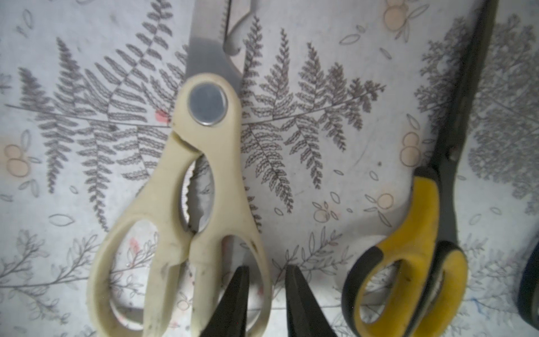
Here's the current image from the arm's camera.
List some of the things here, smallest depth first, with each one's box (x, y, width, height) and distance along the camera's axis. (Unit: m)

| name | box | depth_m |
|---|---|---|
| cream kitchen scissors | [87, 0, 185, 337] | 0.075 |
| yellow black scissors | [341, 0, 157, 337] | 0.093 |

